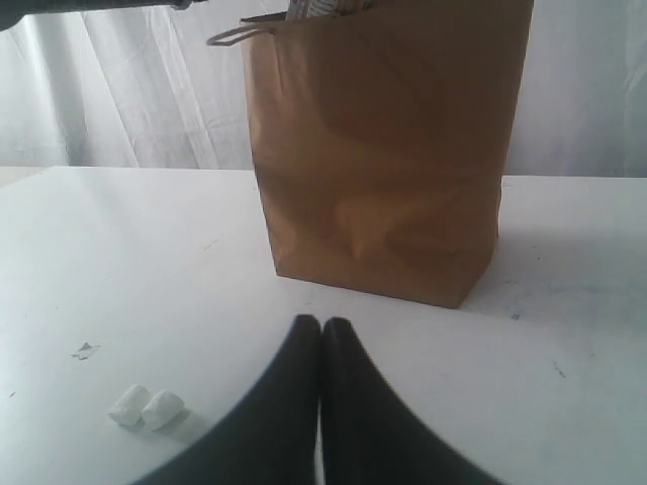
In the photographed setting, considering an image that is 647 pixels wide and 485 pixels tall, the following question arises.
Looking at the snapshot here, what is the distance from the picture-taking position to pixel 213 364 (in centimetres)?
45.9

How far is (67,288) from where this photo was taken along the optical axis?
653 mm

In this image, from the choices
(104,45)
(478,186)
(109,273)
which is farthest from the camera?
(104,45)

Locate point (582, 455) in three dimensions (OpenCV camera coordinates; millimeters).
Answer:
(162, 145, 313)

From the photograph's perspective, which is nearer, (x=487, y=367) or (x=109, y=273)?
(x=487, y=367)

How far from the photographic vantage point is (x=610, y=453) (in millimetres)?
311

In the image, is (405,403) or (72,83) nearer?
(405,403)

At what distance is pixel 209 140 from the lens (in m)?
1.141

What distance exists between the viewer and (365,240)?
0.484 meters

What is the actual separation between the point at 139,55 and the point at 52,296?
68.2cm

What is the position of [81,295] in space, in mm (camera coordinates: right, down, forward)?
(-302, 92, 628)

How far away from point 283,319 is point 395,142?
208mm

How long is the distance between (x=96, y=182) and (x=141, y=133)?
21.7cm

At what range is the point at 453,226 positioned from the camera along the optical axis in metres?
0.446

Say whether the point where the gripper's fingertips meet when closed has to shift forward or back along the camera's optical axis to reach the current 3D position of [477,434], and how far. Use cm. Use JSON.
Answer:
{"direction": "forward", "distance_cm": 22.0}

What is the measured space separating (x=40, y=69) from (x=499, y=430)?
144.0 cm

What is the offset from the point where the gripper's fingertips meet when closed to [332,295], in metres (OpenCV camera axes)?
(0.011, 0.045, 0.402)

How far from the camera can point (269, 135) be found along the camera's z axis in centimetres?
48.9

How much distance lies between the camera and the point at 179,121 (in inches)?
45.83

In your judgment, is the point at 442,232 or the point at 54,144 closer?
the point at 442,232

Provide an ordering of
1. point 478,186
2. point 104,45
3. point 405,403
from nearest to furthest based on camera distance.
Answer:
point 405,403
point 478,186
point 104,45

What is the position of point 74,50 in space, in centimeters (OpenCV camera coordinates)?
(-61.0, -42.4, 123.7)

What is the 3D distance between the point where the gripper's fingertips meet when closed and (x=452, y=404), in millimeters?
283

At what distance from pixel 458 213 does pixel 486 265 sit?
0.097 m

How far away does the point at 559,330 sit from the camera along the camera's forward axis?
16.35 inches

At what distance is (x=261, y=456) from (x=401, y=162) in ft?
1.257

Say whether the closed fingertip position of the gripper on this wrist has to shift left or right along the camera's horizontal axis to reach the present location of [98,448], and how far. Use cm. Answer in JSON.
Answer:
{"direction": "left", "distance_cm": 17.5}
